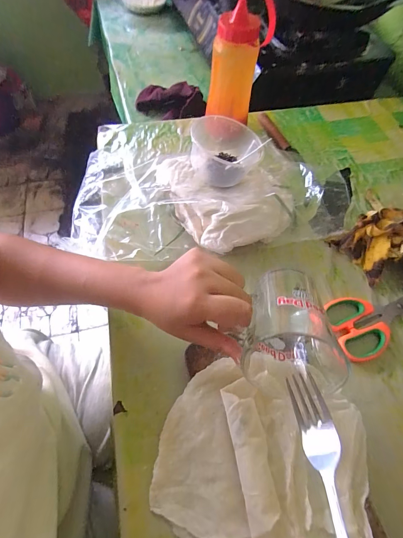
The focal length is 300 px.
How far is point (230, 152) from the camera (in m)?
0.412
